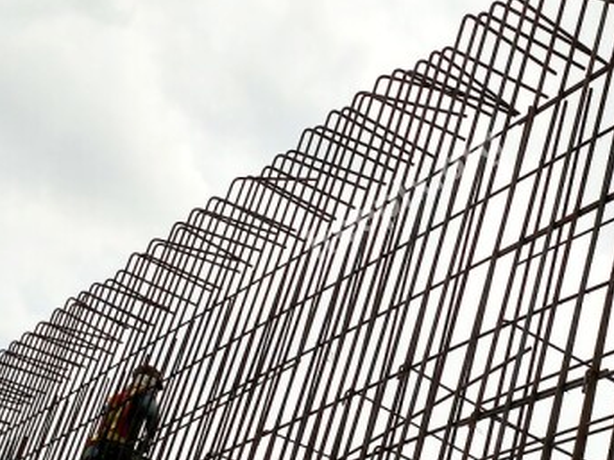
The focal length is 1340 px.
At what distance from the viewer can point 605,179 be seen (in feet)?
19.6

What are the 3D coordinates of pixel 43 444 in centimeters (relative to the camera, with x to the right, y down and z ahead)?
(-249, 205, 1307)

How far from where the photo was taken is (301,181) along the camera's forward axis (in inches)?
399

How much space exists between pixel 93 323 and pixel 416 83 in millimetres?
5367

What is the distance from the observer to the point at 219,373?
32.3 feet

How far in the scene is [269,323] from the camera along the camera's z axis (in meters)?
9.56

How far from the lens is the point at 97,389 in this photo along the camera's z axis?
12.4 metres

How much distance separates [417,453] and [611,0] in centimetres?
245

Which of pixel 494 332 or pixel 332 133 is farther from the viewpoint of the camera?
pixel 332 133

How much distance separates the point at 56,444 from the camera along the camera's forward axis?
1265cm

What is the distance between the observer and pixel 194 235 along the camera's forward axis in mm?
11332

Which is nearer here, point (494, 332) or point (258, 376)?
point (494, 332)

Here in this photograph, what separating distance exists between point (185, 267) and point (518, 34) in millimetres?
4522

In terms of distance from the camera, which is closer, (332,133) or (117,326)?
(332,133)

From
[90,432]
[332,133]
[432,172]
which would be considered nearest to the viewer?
[432,172]

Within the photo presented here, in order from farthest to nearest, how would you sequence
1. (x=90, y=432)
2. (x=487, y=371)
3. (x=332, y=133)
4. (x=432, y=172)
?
(x=90, y=432) > (x=332, y=133) > (x=432, y=172) > (x=487, y=371)

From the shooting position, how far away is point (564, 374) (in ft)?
17.3

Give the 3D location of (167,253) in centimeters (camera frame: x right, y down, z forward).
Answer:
(-120, 20, 1185)

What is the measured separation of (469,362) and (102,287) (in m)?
6.97

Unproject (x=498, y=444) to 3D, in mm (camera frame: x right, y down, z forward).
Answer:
(822, 924, 5713)

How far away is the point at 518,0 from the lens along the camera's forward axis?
26.6ft

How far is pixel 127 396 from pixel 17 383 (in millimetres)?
3998

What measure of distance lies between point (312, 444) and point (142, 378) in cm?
385
